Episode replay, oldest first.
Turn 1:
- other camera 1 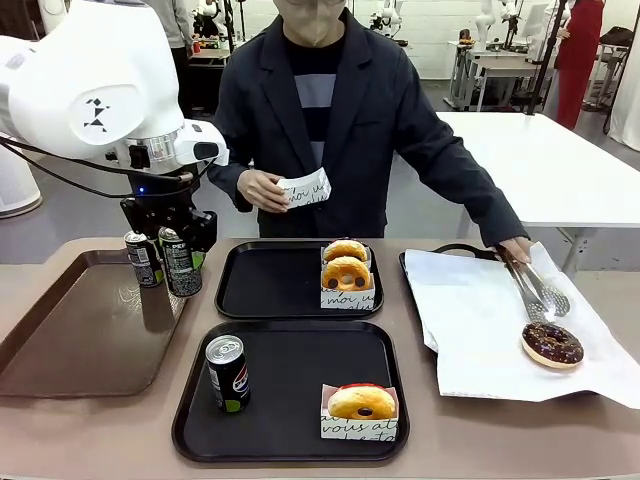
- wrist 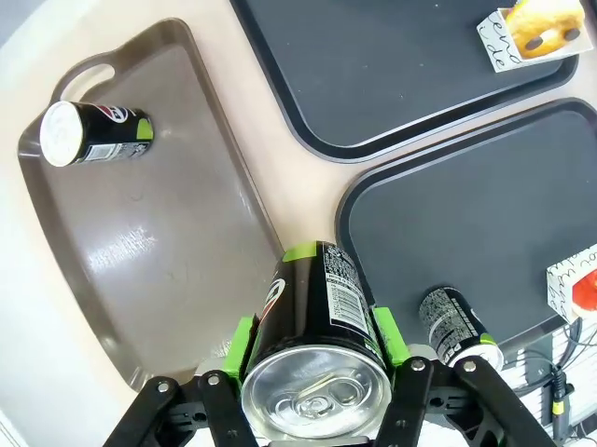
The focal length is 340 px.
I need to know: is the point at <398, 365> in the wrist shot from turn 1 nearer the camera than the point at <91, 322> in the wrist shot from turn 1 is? Yes
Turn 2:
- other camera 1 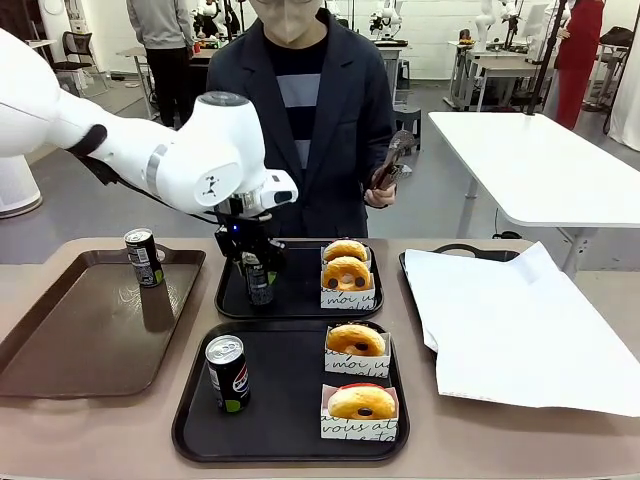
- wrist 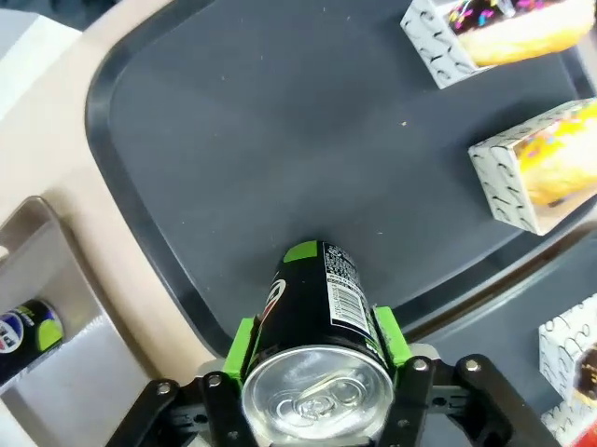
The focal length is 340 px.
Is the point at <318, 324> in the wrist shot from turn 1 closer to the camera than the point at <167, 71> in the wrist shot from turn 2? Yes
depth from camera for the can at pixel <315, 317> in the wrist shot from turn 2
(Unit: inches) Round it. 5 inches
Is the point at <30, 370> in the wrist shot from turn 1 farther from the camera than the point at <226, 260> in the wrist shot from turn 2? Yes
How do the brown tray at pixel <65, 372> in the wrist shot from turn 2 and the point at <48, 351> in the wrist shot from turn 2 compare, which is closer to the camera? The point at <48, 351> in the wrist shot from turn 2
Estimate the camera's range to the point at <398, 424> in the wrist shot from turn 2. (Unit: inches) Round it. 3 inches
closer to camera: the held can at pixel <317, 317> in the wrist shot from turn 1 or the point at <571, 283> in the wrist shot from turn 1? The held can at pixel <317, 317> in the wrist shot from turn 1
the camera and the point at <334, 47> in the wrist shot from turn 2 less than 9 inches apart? Yes
